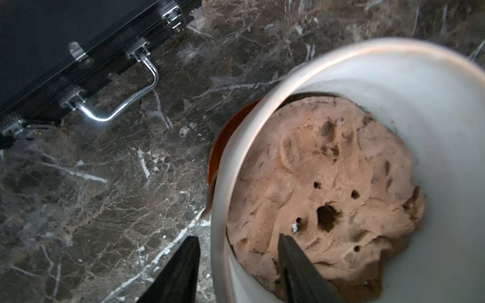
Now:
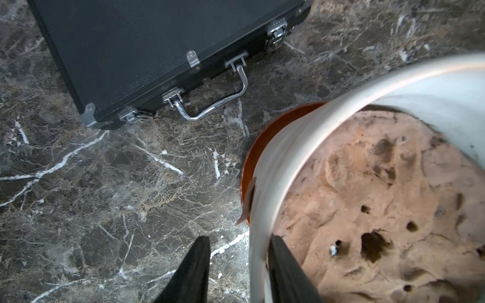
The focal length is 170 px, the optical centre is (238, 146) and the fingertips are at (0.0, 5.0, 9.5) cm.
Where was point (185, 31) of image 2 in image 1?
[64, 22]
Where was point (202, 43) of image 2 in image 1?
[86, 33]
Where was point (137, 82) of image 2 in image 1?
[12, 86]
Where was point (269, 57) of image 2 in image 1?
[178, 44]
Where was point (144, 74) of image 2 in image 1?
[19, 75]
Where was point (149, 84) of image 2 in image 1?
[28, 85]
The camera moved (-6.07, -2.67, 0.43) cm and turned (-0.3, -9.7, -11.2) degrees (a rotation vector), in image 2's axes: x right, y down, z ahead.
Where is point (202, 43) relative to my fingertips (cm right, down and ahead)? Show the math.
Match in image 1: (86, 33)
Lens distortion: small
Corrected for the turn = (86, 33) rotated by (0.3, 9.7, 11.2) degrees = (152, 23)
Parallax in x = 152 − 202 = -50 px
Pixels from centre = 152 − 238 = -86 px
Depth = (focal length × move right − pixels from centre × move ahead) ÷ parallax = (170 × (-6.07) − (-86) × 0.43) ÷ (-50) = (-1031.9 − (-36.98)) ÷ (-50) = -994.92 ÷ (-50) = 19.9 cm
Right of the camera ≈ -4.2 cm
Down from the camera ≈ -11.3 cm
Offset = (right, down, depth) − fingertips = (-4.2, -11.3, 19.9) − (0.0, 5.0, 9.5) = (-4.2, -16.3, 10.4) cm
Between the fingers? no
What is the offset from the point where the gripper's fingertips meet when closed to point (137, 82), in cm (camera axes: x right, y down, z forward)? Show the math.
Match in image 1: (12, 86)
Lens distortion: small
Corrected for the turn = (12, 86) rotated by (0.3, 9.7, 11.2) degrees = (89, 62)
Parallax in x = 89 − 137 = -48 px
Pixels from centre = 89 − 238 = -149 px
Depth = (focal length × move right − pixels from centre × move ahead) ÷ parallax = (170 × (-6.07) − (-149) × 0.43) ÷ (-48) = (-1031.9 − (-64.07)) ÷ (-48) = -967.83 ÷ (-48) = 20.2 cm
Right of the camera ≈ -12.0 cm
Down from the camera ≈ -7.1 cm
Offset = (right, down, depth) − fingertips = (-12.0, -7.1, 20.2) − (0.0, 5.0, 9.5) = (-12.0, -12.1, 10.7) cm
Between the fingers? no
